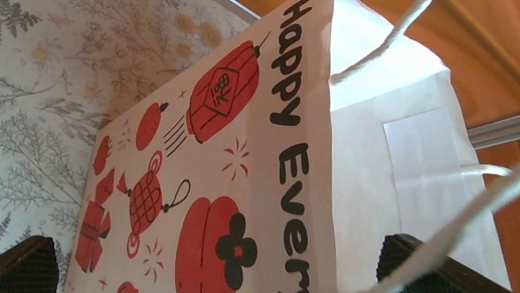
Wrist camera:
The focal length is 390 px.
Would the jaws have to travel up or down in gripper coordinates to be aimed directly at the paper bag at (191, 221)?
down
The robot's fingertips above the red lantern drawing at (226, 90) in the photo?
no
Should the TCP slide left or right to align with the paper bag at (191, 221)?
left
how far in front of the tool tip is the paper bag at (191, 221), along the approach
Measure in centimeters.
approx. 8.1 cm
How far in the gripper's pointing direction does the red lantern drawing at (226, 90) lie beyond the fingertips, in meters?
approx. 0.119 m
